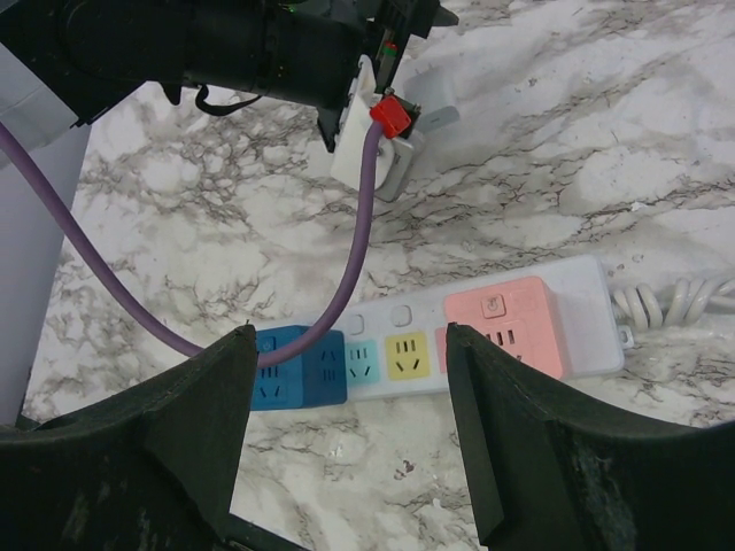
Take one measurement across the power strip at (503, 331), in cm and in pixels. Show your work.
True size ≈ 19.8 cm
Endpoints: (345, 362), (613, 310)
Apparent size = √((613 - 345)² + (362 - 310)²) = 273 px
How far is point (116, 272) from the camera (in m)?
0.59
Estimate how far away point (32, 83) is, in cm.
20.2
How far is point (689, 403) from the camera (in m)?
0.28
